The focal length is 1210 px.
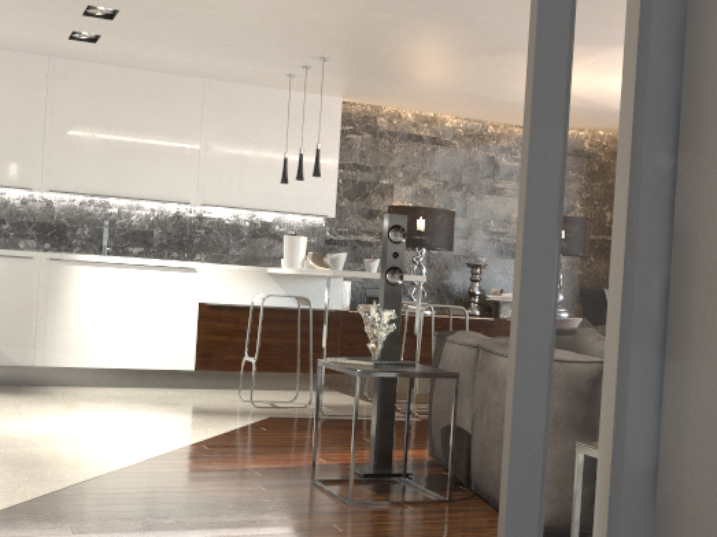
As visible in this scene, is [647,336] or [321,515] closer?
[647,336]

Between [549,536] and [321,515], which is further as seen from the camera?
[321,515]

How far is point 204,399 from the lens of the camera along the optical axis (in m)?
9.25

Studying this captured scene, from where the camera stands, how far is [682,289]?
78.1 inches

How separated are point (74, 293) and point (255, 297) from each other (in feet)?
4.93

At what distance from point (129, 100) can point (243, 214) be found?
4.31 ft

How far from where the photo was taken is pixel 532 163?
1982 mm

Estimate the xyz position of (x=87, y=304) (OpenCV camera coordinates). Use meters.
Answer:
(-1.99, 0.28, 9.76)

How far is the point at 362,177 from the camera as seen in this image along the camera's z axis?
437 inches

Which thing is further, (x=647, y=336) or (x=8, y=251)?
(x=8, y=251)

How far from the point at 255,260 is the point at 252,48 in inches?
98.2

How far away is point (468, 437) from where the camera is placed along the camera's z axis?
5.55 metres

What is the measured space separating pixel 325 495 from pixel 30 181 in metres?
5.44

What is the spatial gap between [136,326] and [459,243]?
3.09 m

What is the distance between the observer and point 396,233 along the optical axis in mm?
5999

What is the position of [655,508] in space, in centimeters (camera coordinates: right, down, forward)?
(51, 42, 204)

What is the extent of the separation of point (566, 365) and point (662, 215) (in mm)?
314

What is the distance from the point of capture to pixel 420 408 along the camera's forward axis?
9225mm

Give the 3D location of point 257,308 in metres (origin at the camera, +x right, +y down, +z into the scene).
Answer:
(-0.79, 0.33, 10.12)

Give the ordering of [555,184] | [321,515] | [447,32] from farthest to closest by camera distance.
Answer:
[447,32] > [321,515] > [555,184]

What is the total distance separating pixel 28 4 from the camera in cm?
809

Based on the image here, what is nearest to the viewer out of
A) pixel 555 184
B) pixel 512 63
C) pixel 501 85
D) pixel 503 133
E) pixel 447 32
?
pixel 555 184

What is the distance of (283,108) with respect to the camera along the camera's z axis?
1053 centimetres
